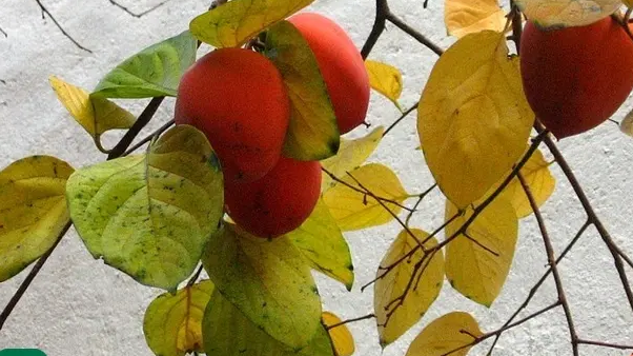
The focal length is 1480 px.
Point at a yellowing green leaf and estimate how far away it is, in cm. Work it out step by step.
Pixel: (472, 117)
Edges: (464, 203), (483, 31)
Size in the image = sqrt((483 - 464)**2 + (203 - 31)**2) = 173 px
Physical size ~ 9.7 cm
Distance from the camera = focal length * physical size / size in the image = 1480 * 9.7 / 173 = 83.0 cm
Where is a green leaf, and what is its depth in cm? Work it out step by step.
Pixel: (151, 208)
Edges: (90, 253), (216, 158)
Size in the image = sqrt((216 - 90)**2 + (253 - 158)**2) = 158 px
Physical size ~ 7.7 cm
Distance from the camera = focal length * physical size / size in the image = 1480 * 7.7 / 158 = 72.1 cm
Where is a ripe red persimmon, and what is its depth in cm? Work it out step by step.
Pixel: (237, 110)
Edges: (211, 52), (264, 175)
Size in the image = sqrt((264 - 211)**2 + (175 - 52)**2) = 134 px
Physical size ~ 6.9 cm
Distance from the camera = focal length * physical size / size in the image = 1480 * 6.9 / 134 = 76.2 cm
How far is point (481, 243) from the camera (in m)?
1.145
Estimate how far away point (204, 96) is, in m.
0.756
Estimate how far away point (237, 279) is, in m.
0.798
